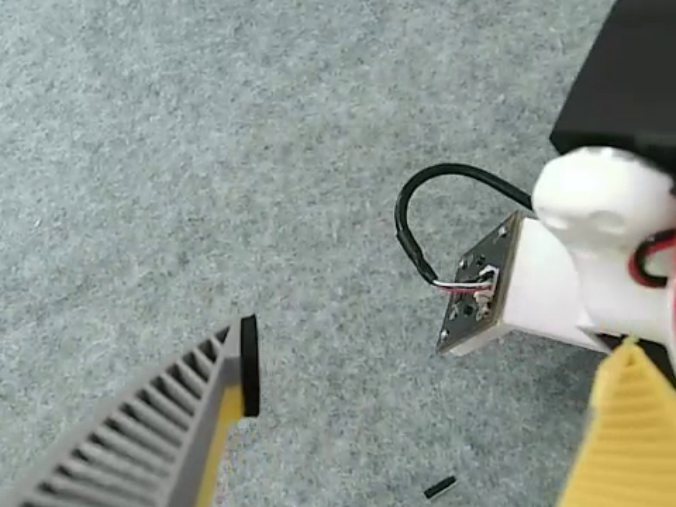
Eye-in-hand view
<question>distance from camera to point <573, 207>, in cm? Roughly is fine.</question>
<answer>11 cm</answer>
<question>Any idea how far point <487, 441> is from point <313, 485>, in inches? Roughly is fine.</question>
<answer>3 in</answer>
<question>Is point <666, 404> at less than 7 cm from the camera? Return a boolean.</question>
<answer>False</answer>
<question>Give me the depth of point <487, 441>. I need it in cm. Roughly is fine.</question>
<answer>25 cm</answer>
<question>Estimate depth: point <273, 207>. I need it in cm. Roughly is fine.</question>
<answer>31 cm</answer>
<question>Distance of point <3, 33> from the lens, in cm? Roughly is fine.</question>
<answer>39 cm</answer>
